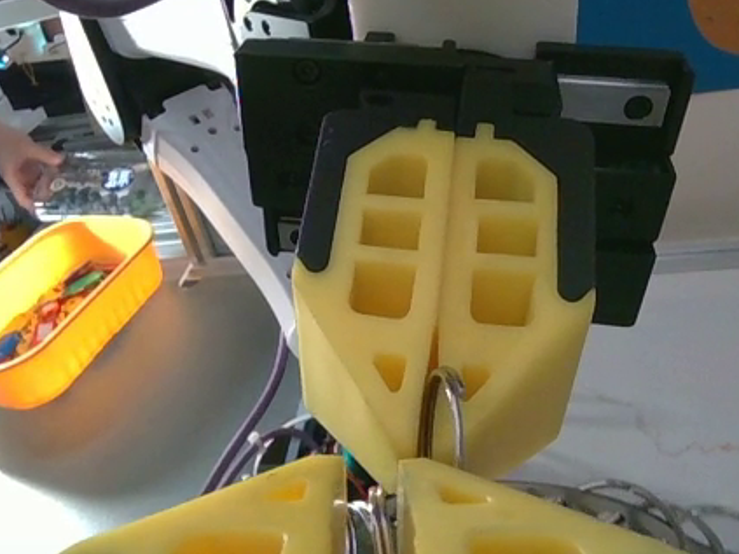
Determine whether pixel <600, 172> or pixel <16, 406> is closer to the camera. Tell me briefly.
Should be pixel <600, 172>.
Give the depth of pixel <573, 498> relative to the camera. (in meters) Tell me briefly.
Approximately 0.471 m.
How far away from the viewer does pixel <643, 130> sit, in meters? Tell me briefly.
Estimated at 0.154 m.
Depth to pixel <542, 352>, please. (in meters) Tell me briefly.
Roughly 0.107 m from the viewpoint.
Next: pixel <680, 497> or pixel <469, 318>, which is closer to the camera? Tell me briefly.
Pixel <469, 318>, I think.
